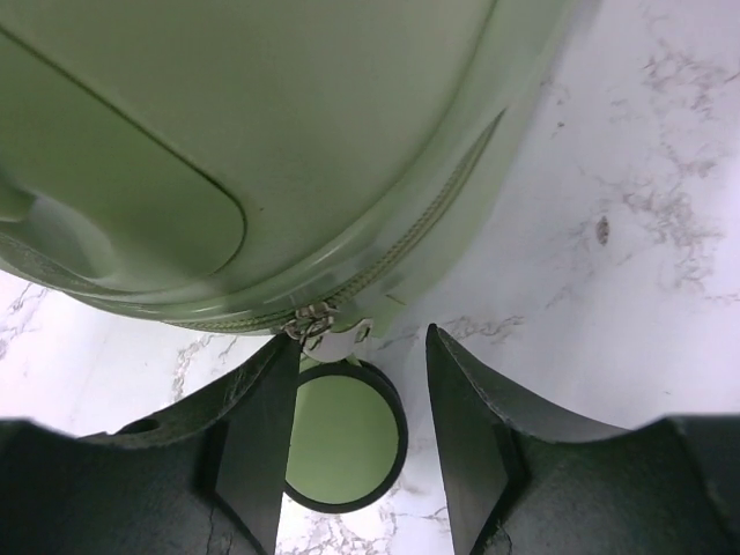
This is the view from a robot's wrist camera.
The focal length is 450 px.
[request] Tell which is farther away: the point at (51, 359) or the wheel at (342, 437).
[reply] The point at (51, 359)
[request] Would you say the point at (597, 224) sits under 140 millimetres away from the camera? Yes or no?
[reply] No
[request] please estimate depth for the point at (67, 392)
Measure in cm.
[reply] 27.3 centimetres
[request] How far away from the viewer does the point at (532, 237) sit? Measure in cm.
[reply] 21.2 centimetres
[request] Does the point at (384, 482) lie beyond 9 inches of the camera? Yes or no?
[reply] No
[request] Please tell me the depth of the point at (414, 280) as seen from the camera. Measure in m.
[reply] 0.213 metres
